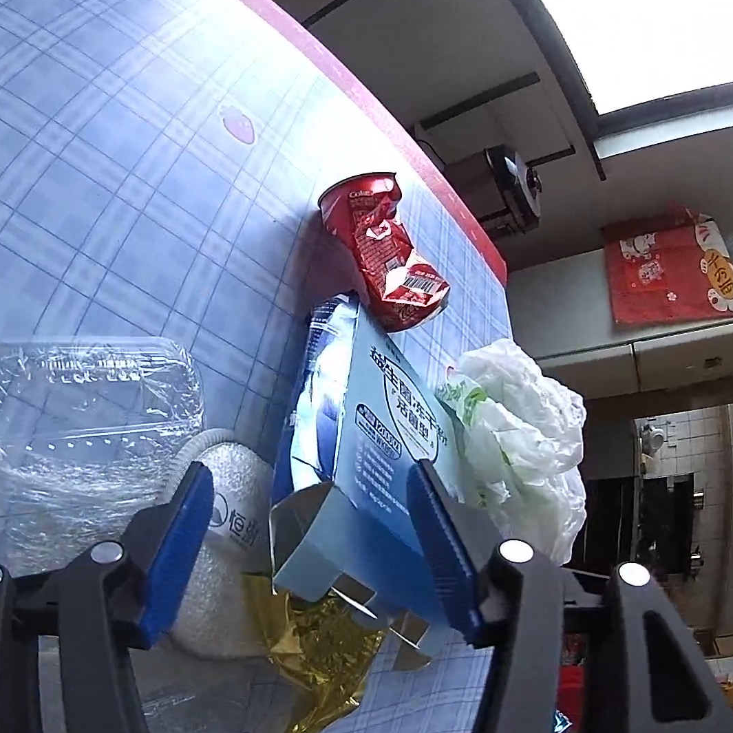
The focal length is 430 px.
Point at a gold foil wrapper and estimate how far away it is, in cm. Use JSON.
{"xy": [321, 650], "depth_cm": 15.6}
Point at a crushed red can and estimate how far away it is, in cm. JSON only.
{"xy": [405, 290], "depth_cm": 25.5}
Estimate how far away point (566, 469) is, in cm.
25.5
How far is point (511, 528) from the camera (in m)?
0.24
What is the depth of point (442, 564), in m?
0.09
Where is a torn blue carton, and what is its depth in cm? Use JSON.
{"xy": [363, 420], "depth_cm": 17.5}
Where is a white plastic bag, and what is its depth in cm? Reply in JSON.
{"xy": [543, 482], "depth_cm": 23.5}
